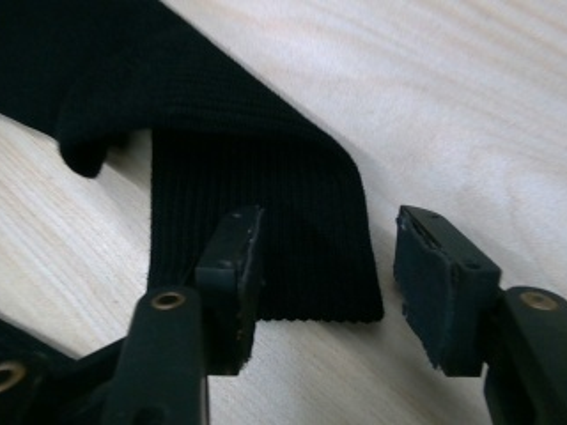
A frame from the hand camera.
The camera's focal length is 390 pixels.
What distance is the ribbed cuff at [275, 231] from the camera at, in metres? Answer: 0.102 m.
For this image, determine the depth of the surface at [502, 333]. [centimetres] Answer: 6.4 cm.
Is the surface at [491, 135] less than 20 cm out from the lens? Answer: Yes.
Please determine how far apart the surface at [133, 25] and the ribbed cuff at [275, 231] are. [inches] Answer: 3.8 in.
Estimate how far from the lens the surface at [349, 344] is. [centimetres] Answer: 11.4 cm.
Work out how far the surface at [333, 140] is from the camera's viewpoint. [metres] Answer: 0.110 m.
